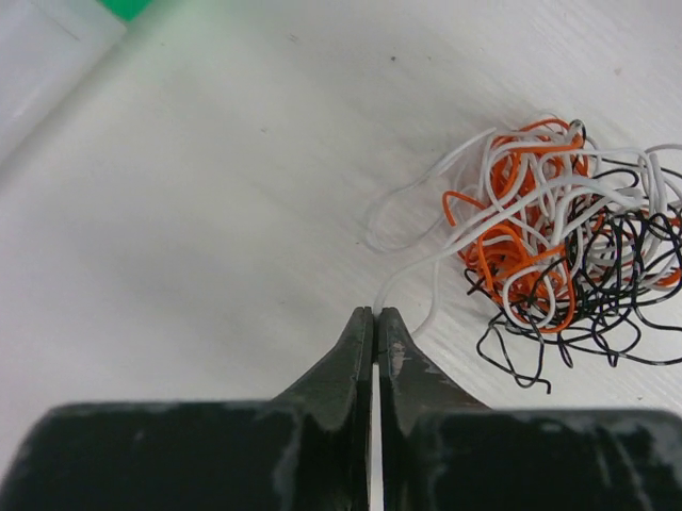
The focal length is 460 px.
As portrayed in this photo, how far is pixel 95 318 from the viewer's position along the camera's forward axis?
22.8 centimetres

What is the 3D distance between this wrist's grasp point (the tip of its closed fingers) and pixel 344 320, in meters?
0.08

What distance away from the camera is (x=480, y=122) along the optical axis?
21.2cm

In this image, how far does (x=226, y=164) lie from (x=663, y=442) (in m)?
0.21

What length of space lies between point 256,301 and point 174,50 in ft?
0.39

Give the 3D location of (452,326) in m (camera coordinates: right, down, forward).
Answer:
(0.055, 0.035, 0.224)

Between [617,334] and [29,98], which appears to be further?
[617,334]

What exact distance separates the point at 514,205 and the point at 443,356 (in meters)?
0.09

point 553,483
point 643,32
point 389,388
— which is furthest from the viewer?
point 643,32

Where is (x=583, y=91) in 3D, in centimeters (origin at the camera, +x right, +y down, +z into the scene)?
(11.6, -7.9, 20.9)

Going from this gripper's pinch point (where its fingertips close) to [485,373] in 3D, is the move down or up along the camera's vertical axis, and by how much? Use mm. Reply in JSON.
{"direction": "down", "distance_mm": 41}

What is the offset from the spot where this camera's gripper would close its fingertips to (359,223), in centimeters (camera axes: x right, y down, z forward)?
(-0.3, -3.4, 7.1)

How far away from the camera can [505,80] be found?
21.0 centimetres

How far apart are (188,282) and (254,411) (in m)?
0.20

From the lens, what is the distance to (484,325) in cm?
22.4

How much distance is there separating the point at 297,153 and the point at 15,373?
171 mm

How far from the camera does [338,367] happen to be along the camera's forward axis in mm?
93

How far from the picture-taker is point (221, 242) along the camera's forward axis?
223mm

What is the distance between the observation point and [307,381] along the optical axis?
0.09 meters

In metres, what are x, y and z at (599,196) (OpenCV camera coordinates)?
(0.107, -0.025, 0.181)

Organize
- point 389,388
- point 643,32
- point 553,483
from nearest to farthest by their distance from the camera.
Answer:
point 553,483
point 389,388
point 643,32

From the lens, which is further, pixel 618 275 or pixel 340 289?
pixel 340 289

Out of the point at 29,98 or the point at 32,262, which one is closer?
the point at 29,98

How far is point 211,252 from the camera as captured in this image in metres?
0.22

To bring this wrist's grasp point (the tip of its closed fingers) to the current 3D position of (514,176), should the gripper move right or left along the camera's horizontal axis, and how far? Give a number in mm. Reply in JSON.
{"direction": "right", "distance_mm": 61}

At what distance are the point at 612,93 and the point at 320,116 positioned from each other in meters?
0.14

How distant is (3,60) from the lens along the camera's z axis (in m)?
0.17
